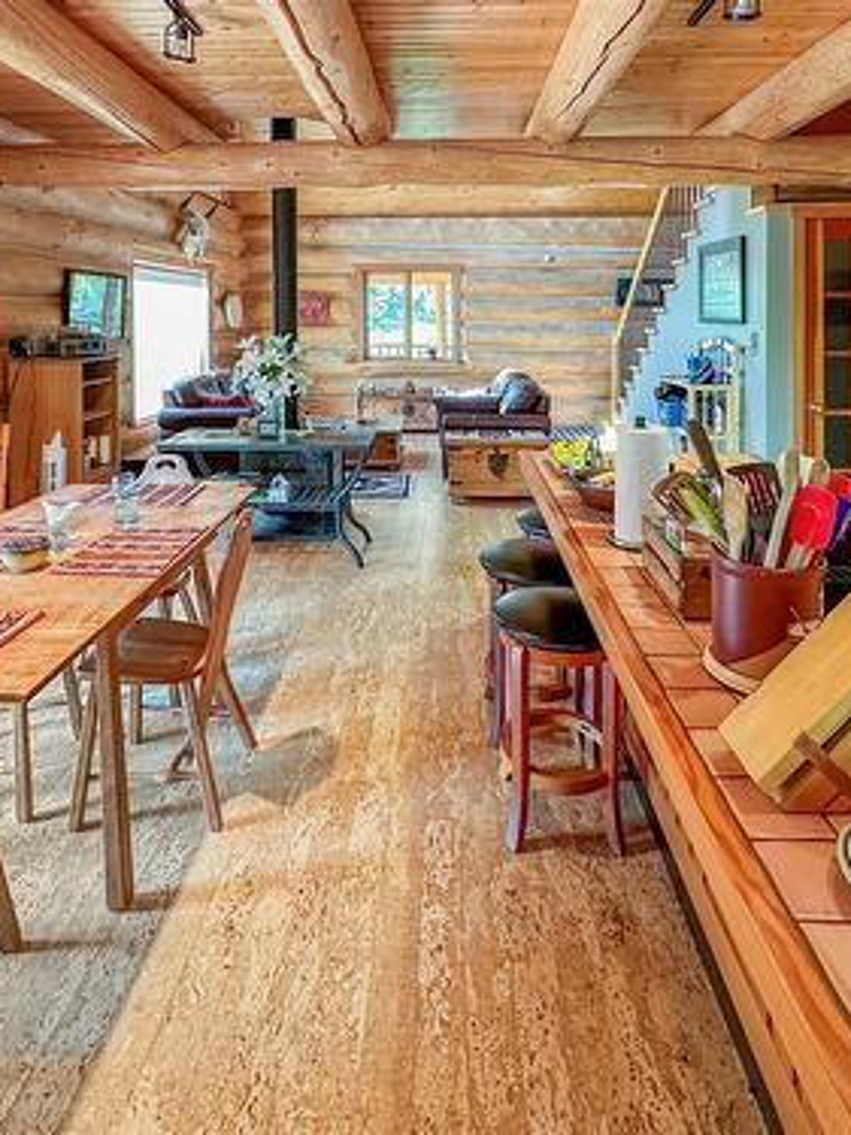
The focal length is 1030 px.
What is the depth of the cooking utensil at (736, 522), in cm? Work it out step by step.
Edge pixels: (732, 475), (737, 560)
Actual span ≈ 10.8 cm
Span in pixels = √((737 − 732)² + (560 − 475)²) = 85 px
Distance from the camera = focal length × actual span ÷ span in pixels = 1030 × 10.8 ÷ 85 = 130.9 cm
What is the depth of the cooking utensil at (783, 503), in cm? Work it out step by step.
Edge pixels: (791, 447), (774, 568)
Actual span ≈ 14.9 cm
Span in pixels = √((791 − 774)² + (568 − 447)²) = 122 px
Distance from the camera = focal length × actual span ÷ span in pixels = 1030 × 14.9 ÷ 122 = 125.8 cm
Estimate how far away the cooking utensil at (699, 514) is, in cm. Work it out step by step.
Edge pixels: (695, 476), (719, 548)
Actual span ≈ 10.1 cm
Span in pixels = √((719 − 695)² + (548 − 476)²) = 76 px
Distance from the camera = focal length × actual span ÷ span in pixels = 1030 × 10.1 ÷ 76 = 136.9 cm
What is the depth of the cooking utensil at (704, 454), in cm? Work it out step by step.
Edge pixels: (692, 417), (715, 481)
Actual span ≈ 9.3 cm
Span in pixels = √((715 − 692)² + (481 − 417)²) = 68 px
Distance from the camera = focal length × actual span ÷ span in pixels = 1030 × 9.3 ÷ 68 = 140.9 cm
